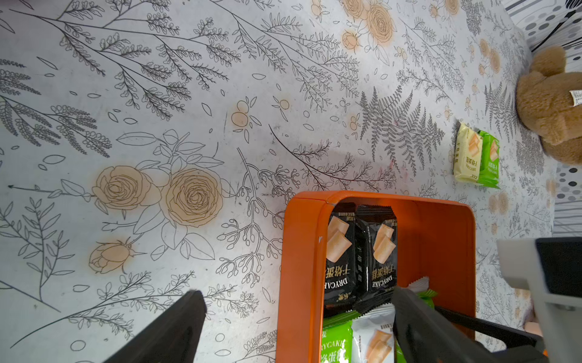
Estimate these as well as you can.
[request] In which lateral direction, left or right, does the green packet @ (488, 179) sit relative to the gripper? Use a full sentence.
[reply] To center on the green packet @ (488, 179), the arm must translate right.
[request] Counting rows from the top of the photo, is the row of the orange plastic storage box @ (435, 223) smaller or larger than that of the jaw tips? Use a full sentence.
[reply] The row number is smaller for the orange plastic storage box @ (435, 223).
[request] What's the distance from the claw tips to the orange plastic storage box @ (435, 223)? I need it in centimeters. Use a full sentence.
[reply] The distance from the fingertips to the orange plastic storage box @ (435, 223) is 21.6 cm.
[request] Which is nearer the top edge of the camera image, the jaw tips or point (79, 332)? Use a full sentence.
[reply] The jaw tips are nearer the top of the camera image than point (79, 332).
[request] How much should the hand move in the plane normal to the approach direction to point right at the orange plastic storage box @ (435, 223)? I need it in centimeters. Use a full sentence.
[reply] In the gripper's frame, pointing the fingers straight at the orange plastic storage box @ (435, 223) calls for a shift of 16.4 cm right and 5.9 cm down.
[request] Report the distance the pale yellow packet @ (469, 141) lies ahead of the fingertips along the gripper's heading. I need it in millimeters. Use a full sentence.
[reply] Along the tool axis, the pale yellow packet @ (469, 141) sits beyond the tool tip by 222 mm.
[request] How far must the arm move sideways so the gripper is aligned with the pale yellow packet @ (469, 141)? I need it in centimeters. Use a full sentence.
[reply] Compared with the fingertips, the pale yellow packet @ (469, 141) sits off to the side by 25.4 cm right.
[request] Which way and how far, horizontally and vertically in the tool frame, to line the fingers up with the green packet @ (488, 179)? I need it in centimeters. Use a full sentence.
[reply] To center the green packet @ (488, 179) on the tool axis, the gripper moves 29.9 cm right and 4.9 cm down.
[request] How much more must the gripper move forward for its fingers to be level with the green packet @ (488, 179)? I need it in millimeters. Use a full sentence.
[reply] The green packet @ (488, 179) lies ahead of the gripper tips, along the gripper axis, by 217 mm.
